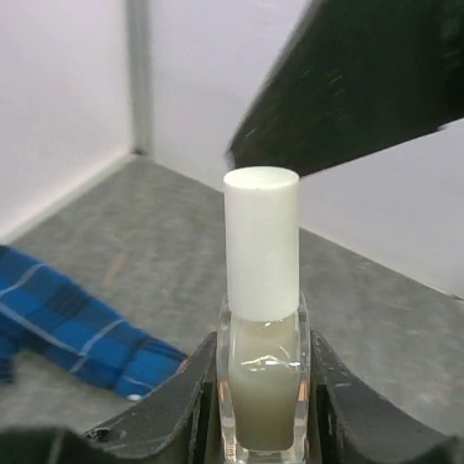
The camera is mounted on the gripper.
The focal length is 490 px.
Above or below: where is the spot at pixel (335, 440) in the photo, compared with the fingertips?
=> Below
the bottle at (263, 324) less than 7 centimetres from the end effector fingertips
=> Yes
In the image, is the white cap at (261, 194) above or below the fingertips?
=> Above
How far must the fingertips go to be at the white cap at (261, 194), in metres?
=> 0.064
